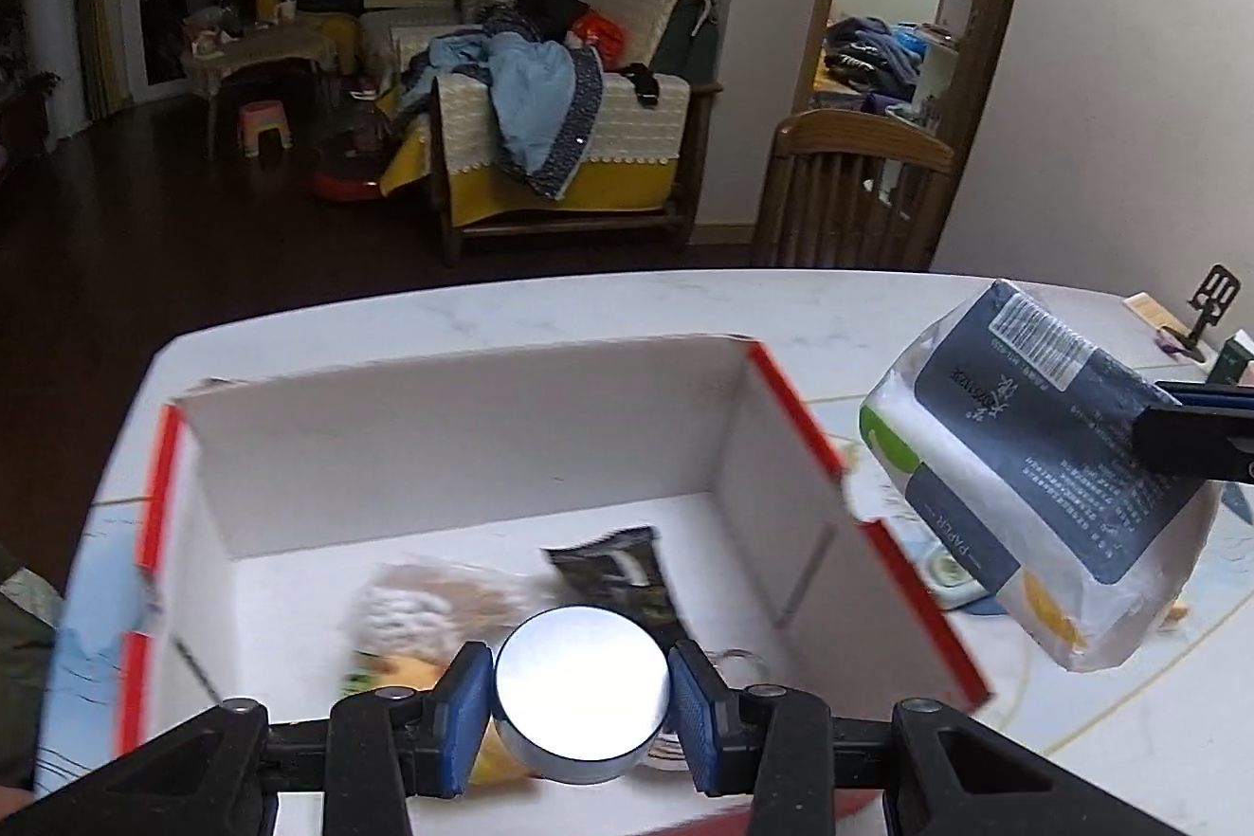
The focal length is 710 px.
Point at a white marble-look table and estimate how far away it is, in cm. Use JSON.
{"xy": [549, 304], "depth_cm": 55.2}
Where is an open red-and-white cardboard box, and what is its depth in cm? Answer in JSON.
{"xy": [483, 444], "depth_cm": 34.8}
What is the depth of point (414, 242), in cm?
210.6
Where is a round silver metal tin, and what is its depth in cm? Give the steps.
Pixel: (582, 691)
Endpoints: (582, 607), (582, 784)
Span in the image = 784 - 607 = 177 px
Real span: about 3.8 cm
Depth = focal length * real span / span in the image = 710 * 3.8 / 177 = 15.2 cm
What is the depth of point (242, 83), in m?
2.682
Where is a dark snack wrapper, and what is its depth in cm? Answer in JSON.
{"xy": [619, 574], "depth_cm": 33.1}
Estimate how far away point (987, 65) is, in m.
2.124
